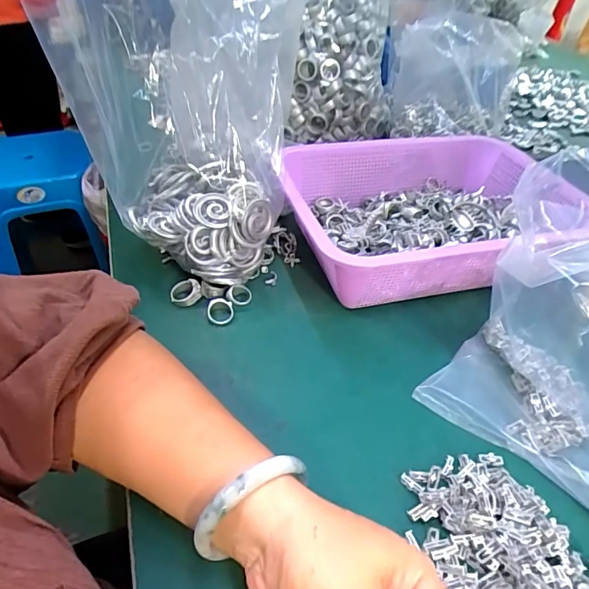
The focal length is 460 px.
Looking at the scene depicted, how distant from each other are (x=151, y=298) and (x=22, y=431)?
190 mm

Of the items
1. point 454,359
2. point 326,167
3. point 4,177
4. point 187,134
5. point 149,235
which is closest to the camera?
point 454,359

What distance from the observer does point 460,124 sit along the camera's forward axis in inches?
23.62

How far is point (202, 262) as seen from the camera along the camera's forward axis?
0.424 meters

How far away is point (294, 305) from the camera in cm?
44.0

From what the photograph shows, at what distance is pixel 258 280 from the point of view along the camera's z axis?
0.454 meters

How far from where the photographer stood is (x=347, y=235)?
46.6 centimetres

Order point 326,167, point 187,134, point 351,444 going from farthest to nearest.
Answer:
point 326,167, point 187,134, point 351,444

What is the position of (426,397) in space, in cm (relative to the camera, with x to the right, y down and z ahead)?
(10.3, 8.0, 35.8)

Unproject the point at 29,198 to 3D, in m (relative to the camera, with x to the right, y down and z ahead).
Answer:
(-0.608, -0.220, 1.050)

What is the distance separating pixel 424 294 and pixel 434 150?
0.209 meters

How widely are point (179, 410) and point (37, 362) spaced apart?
0.081 metres

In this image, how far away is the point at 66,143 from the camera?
1169 millimetres

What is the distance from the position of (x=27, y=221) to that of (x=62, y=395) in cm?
133.0

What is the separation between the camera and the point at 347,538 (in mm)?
205

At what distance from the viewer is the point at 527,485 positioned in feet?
1.004

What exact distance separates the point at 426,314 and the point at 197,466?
0.274 m

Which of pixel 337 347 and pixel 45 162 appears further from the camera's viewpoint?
pixel 45 162

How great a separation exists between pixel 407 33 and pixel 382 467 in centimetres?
49.6

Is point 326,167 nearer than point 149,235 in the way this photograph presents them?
No

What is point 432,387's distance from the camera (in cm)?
36.0

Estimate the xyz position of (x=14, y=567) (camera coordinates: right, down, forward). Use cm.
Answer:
(-11.9, 11.5, 19.4)

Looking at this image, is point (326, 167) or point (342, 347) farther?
point (326, 167)
